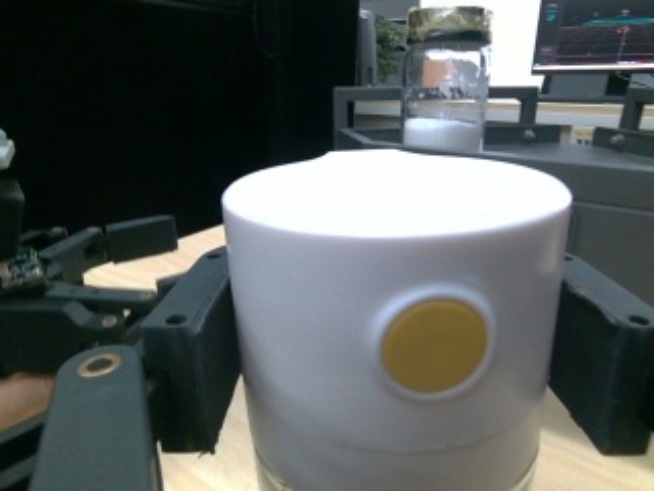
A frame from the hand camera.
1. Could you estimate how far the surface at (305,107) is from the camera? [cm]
162.0 cm
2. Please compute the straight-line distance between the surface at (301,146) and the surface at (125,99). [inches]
23.7 in
